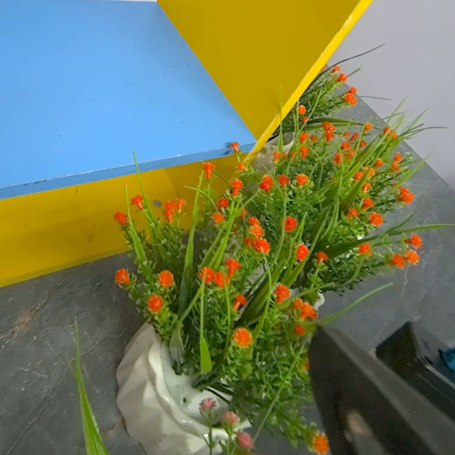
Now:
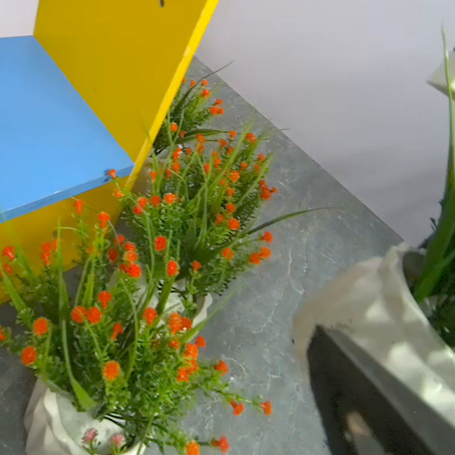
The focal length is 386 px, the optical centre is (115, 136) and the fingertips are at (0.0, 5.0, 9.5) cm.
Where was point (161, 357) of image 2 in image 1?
[286, 340]
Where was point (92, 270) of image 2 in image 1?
[223, 235]
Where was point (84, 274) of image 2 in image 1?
[215, 237]
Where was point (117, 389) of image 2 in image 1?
[241, 360]
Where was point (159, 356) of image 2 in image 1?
[283, 339]
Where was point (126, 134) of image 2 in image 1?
[253, 110]
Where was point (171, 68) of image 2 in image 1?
[323, 40]
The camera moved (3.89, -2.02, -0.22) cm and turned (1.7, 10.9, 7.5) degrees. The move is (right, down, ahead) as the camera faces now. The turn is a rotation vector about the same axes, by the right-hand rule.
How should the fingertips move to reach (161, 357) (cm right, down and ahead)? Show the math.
Same point in image 1: (286, 340)
Lens distortion: small
Corrected for the turn = (286, 340) rotated by (-1.7, -10.9, -7.5) degrees = (230, 322)
Parallax in x = 230 - 161 = 69 px
Pixels from centre = 230 - 115 = 115 px
Depth = (focal length * move right - pixels from centre * move ahead) / parallax = (386 * 3.89 - 115 * (-0.22)) / 69 = (1501.54 - (-25.3)) / 69 = 1526.84 / 69 = 22.1 cm
Right of the camera ≈ 2.6 cm
Down from the camera ≈ 11.8 cm
From the fingertips = (right, down, depth) - fingertips = (2.6, 11.8, 22.1) - (0.0, 5.0, 9.5) = (2.6, 6.8, 12.6) cm
Between the fingers? no
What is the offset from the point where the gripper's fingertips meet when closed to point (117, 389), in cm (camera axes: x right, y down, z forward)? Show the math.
Same point in image 1: (241, 360)
Lens distortion: small
Corrected for the turn = (241, 360) rotated by (-1.7, -10.9, -7.5) degrees = (193, 351)
Parallax in x = 193 - 117 = 76 px
Pixels from centre = 193 - 115 = 78 px
Depth = (focal length * move right - pixels from centre * move ahead) / parallax = (386 * 3.89 - 78 * (-0.22)) / 76 = (1501.54 - (-17.16)) / 76 = 1518.7 / 76 = 20.0 cm
Right of the camera ≈ 0.1 cm
Down from the camera ≈ 12.3 cm
From the fingertips = (right, down, depth) - fingertips = (0.1, 12.3, 20.0) - (0.0, 5.0, 9.5) = (0.1, 7.3, 10.5) cm
Between the fingers? no
